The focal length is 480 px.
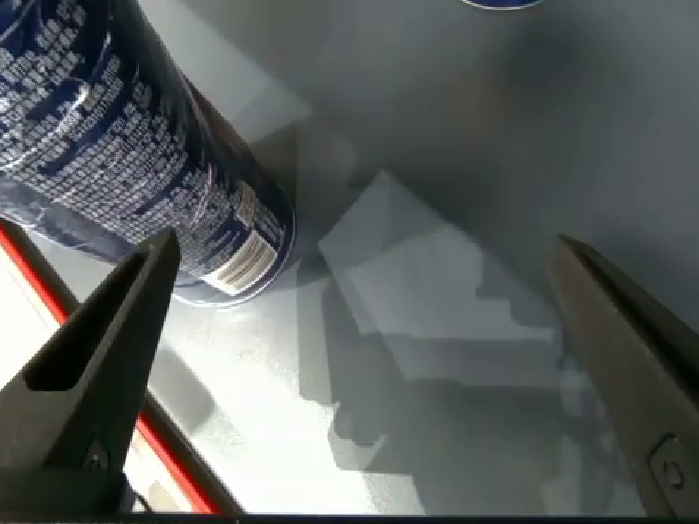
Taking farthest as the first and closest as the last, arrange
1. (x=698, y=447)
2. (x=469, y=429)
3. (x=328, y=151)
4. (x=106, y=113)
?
(x=328, y=151)
(x=469, y=429)
(x=106, y=113)
(x=698, y=447)

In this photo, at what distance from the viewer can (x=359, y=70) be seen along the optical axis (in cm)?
24.3

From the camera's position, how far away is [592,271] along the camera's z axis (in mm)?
108

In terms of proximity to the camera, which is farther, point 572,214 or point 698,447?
point 572,214

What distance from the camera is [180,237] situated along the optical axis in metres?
0.146

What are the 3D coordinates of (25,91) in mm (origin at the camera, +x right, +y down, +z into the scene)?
(-59, -31, 85)

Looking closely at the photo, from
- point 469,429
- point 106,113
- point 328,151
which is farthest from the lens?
point 328,151

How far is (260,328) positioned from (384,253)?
0.213ft

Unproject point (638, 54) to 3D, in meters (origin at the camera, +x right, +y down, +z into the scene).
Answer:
(0.134, -0.097, 0.226)

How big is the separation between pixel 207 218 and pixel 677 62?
0.222 metres

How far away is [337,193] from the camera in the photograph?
0.226 meters

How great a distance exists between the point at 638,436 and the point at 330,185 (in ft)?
0.544

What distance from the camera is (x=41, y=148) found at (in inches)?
3.74

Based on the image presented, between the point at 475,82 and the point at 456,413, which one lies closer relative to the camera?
the point at 456,413

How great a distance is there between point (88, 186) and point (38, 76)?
3.1 cm

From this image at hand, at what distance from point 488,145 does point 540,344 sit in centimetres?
9.2

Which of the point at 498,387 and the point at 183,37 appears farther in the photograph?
the point at 183,37

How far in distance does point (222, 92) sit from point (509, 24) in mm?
149

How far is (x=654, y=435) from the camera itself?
0.085 m

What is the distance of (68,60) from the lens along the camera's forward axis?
0.286 feet

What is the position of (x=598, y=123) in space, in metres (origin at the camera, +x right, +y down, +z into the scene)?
(0.113, -0.063, 0.220)

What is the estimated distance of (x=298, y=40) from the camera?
25.2cm

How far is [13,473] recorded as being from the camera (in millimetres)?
59
